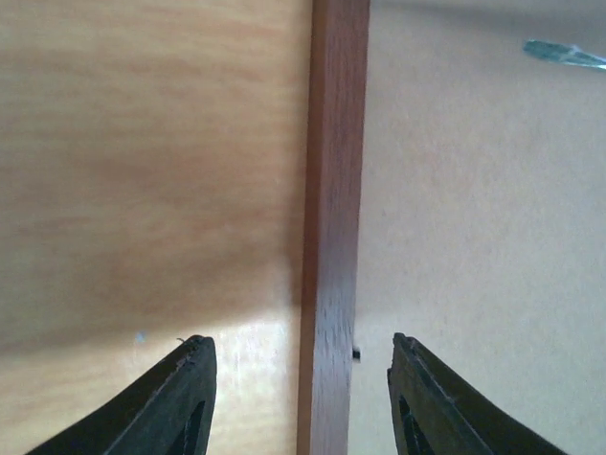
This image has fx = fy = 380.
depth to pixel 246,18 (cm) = 12.4
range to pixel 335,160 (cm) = 13.0
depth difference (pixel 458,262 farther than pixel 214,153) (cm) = 2.8
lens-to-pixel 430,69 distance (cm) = 14.3
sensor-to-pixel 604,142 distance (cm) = 17.1
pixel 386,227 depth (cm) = 14.3
